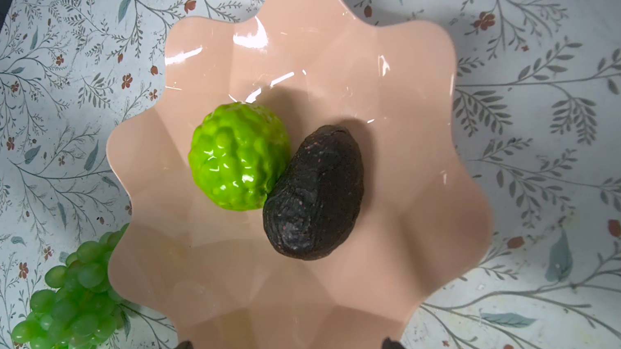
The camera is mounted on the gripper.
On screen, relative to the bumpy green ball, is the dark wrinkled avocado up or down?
down
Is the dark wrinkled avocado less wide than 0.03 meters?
no
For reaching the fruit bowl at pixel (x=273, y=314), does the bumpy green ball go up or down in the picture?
down
